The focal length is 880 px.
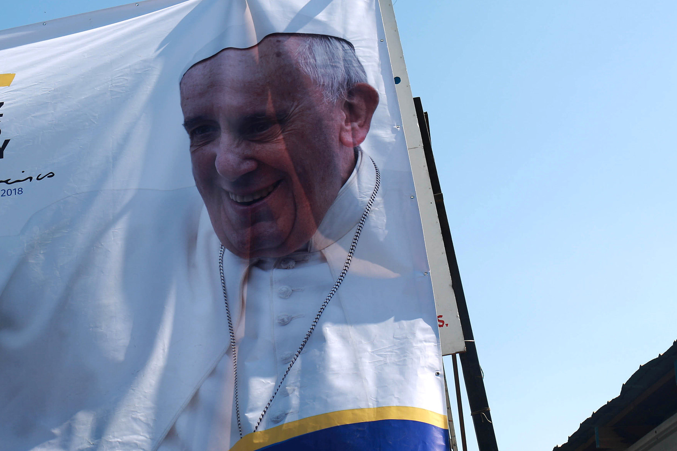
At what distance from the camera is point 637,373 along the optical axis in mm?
4613

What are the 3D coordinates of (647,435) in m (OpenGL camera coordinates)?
(1.62, -1.11, -4.93)

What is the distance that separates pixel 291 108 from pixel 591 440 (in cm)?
279

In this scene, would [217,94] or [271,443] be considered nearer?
[271,443]

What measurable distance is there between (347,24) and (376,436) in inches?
84.5

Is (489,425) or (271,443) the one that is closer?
(271,443)

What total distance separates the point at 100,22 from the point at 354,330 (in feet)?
8.19

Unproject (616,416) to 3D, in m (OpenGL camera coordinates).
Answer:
(1.50, -1.04, -5.06)

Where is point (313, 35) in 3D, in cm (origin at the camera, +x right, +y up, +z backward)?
(-13, 98, -452)

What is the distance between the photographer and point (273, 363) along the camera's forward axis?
374 cm

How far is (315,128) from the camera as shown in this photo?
430 centimetres

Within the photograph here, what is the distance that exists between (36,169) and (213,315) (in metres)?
1.26

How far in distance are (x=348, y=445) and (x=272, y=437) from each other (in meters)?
0.31

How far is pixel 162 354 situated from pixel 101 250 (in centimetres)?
62

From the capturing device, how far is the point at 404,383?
3.62 m

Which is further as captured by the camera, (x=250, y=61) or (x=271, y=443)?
(x=250, y=61)

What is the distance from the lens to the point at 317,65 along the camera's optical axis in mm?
4435

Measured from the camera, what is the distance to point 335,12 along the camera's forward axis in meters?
4.61

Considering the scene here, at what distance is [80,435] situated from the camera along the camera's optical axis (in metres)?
3.65

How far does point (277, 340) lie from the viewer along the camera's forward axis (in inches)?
149

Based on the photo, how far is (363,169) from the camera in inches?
164
